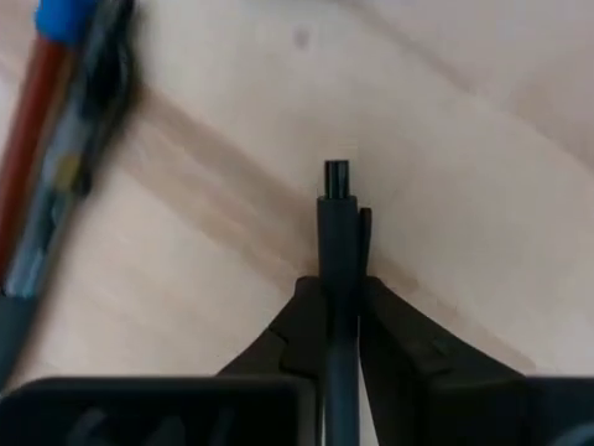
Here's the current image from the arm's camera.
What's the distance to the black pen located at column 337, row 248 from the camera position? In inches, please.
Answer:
3.4
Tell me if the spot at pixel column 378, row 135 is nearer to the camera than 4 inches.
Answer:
Yes.
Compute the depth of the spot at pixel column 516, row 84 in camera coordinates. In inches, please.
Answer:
3.3
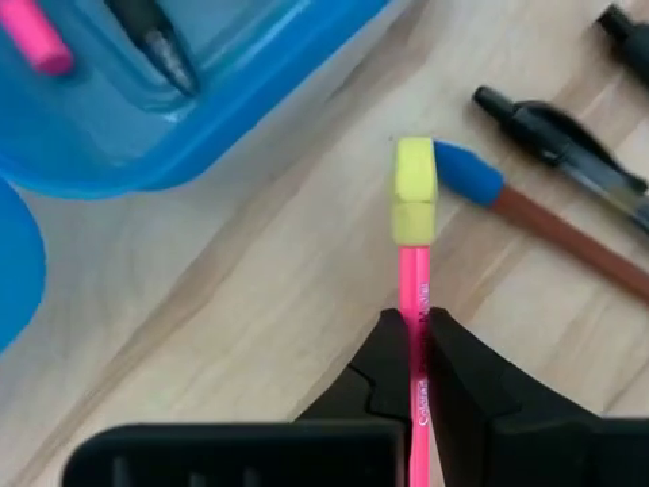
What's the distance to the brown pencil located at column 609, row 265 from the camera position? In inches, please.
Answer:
4.6
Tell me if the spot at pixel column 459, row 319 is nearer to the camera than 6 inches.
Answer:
Yes.
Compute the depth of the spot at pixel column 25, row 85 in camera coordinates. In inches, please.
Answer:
4.7
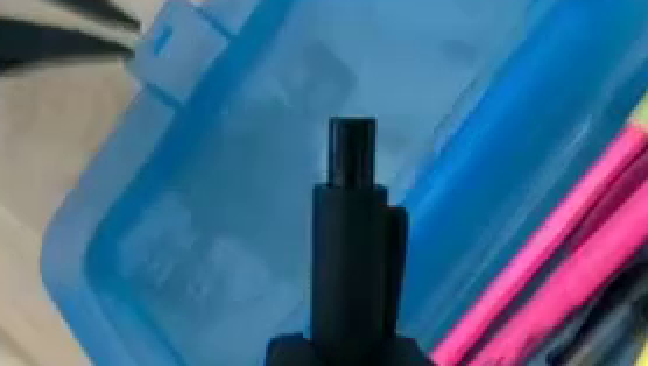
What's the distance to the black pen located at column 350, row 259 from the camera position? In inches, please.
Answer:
3.8
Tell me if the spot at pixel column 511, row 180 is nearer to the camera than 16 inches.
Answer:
Yes.
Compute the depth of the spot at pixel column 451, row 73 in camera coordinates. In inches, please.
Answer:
10.4
